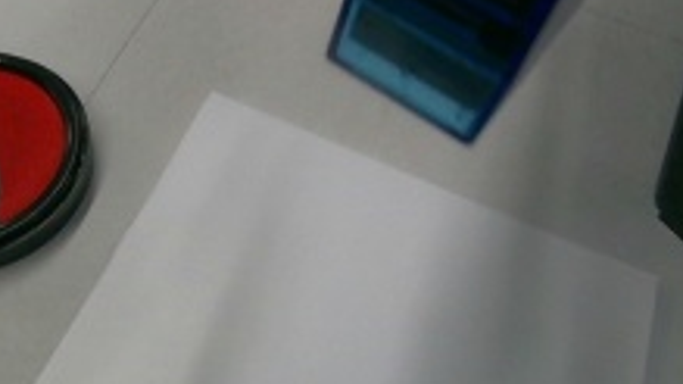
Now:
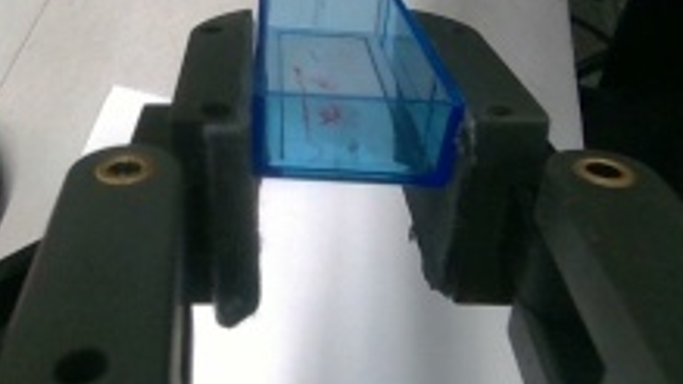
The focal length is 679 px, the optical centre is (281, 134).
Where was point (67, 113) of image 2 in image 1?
[163, 115]
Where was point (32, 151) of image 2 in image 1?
[125, 150]
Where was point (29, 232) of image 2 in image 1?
[109, 233]
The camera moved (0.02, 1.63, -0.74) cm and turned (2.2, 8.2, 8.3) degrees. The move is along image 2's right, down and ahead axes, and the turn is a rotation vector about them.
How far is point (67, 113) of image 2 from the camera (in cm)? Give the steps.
Same point in image 1: (163, 115)
Lens distortion: small
Corrected for the turn = (163, 115) rotated by (-2.2, -8.2, -8.3) degrees = (60, 166)
Disparity in y = 166 - 113 = 53 px
Pixels from centre = 166 - 134 = 32 px
Depth = (focal length * move down - pixels from centre * move ahead) / disparity = (679 * 1.63 - 32 * (-0.74)) / 53 = (1106.77 - (-23.68)) / 53 = 1130.45 / 53 = 21.3 cm
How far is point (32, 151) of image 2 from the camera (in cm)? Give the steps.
Same point in image 1: (125, 150)
Lens distortion: small
Corrected for the turn = (125, 150) rotated by (-2.2, -8.2, -8.3) degrees = (24, 208)
Disparity in y = 208 - 151 = 57 px
Pixels from centre = 208 - 134 = 74 px
Depth = (focal length * move down - pixels from centre * move ahead) / disparity = (679 * 1.63 - 74 * (-0.74)) / 57 = (1106.77 - (-54.76)) / 57 = 1161.53 / 57 = 20.4 cm
